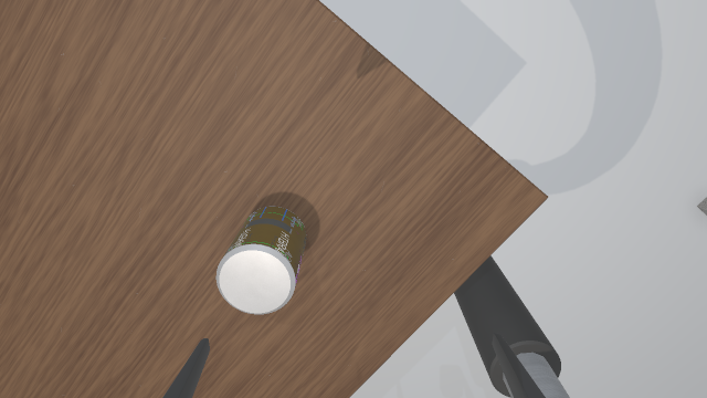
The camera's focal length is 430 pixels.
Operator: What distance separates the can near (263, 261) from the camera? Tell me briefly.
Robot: Close to 395 mm.
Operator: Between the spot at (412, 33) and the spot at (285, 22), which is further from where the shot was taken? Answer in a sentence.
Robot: The more distant is the spot at (412, 33).
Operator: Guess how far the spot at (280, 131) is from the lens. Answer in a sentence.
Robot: It's roughly 467 mm from the lens.
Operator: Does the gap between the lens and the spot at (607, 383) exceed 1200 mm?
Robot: yes
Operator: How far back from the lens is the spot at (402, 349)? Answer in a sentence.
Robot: It's about 1598 mm away.
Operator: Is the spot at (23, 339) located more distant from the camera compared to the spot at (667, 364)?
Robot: no
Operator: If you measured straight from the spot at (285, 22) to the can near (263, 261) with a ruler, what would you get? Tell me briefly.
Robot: ~235 mm
